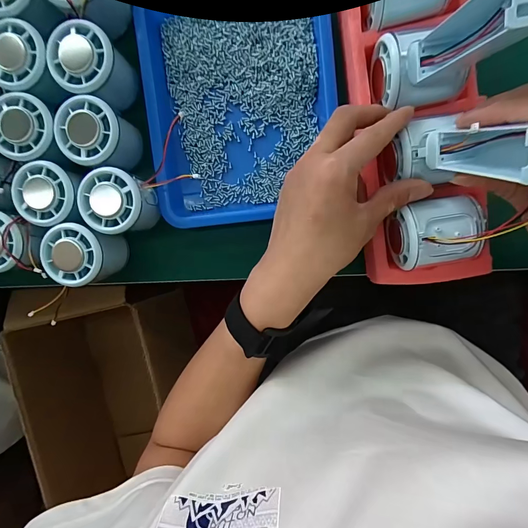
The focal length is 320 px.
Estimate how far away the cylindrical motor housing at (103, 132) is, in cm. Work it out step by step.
Opposite edges: (53, 133), (140, 133)
Real size ≈ 8.1 cm
Apparent size = 140 - 53 = 87 px
Distance from the camera = focal length * real size / apparent size = 320 * 8.1 / 87 = 29.8 cm
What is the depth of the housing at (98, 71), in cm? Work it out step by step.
Opposite edges: (57, 27), (124, 110)
Real size ≈ 9.6 cm
Apparent size = sqrt((124 - 57)^2 + (110 - 27)^2) = 107 px
Distance from the camera = focal length * real size / apparent size = 320 * 9.6 / 107 = 28.7 cm
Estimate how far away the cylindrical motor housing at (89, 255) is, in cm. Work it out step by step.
Opposite edges: (40, 255), (129, 255)
Real size ≈ 8.7 cm
Apparent size = 129 - 40 = 89 px
Distance from the camera = focal length * real size / apparent size = 320 * 8.7 / 89 = 31.3 cm
